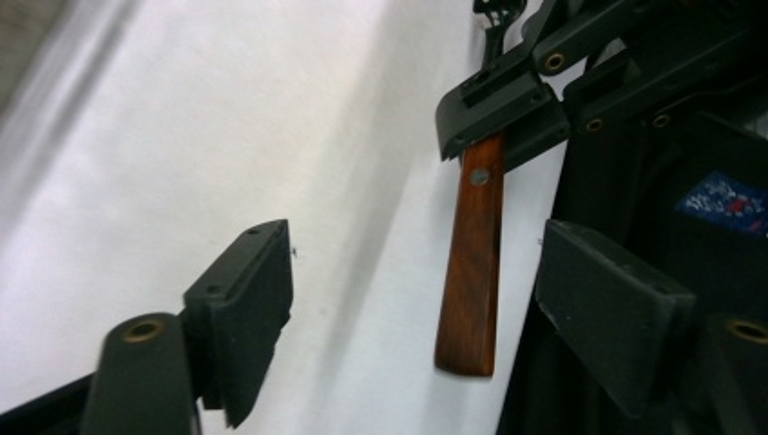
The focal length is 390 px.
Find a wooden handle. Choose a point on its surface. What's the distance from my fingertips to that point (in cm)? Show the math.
Where the fingertips would meet: pixel (417, 244), depth ≈ 11.4 cm
Wooden handle: pixel (464, 348), depth ≈ 10.7 cm
Ahead = object depth - fingertip depth = 10.7 - 11.4 = -0.7 cm
Right of the fingertips ≈ 1.3 cm
Down from the fingertips ≈ 2.8 cm
Straight-line distance = √(ahead² + right² + down²) = √((-0.7)² + 1.3² + 2.8²) = 3.2 cm
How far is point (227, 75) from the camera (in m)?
0.18
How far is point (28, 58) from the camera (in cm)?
16.7
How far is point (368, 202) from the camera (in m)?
0.18
